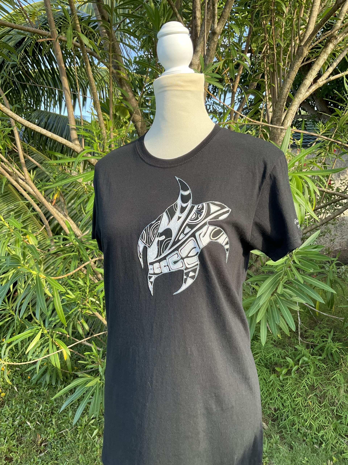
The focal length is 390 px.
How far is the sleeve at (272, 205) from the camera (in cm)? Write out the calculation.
Edge pixels: (283, 154), (268, 256)
Actual span ≈ 21.2 cm
Span in the image = √((283 − 268)² + (256 − 154)²) = 103 px
Depth = focal length × actual span / span in the image = 390 × 21.2 / 103 = 80.3 cm
